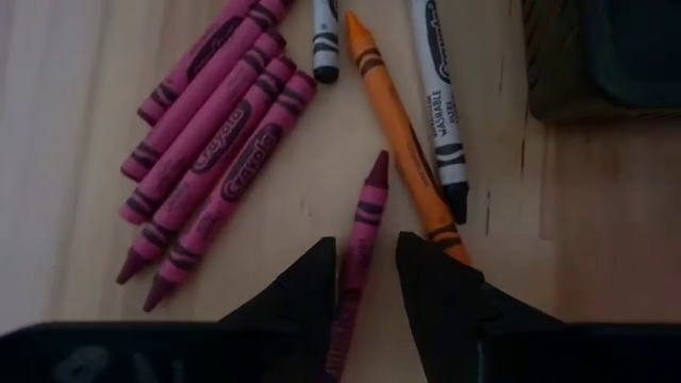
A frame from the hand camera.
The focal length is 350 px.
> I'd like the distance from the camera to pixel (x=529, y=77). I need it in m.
0.107m
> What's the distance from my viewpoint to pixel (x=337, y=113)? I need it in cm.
11.5cm
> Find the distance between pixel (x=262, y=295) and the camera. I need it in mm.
67mm
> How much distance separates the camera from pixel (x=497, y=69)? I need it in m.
0.112m
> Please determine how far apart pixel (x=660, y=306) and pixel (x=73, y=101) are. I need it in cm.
20.4cm
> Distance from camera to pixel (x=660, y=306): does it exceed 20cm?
No
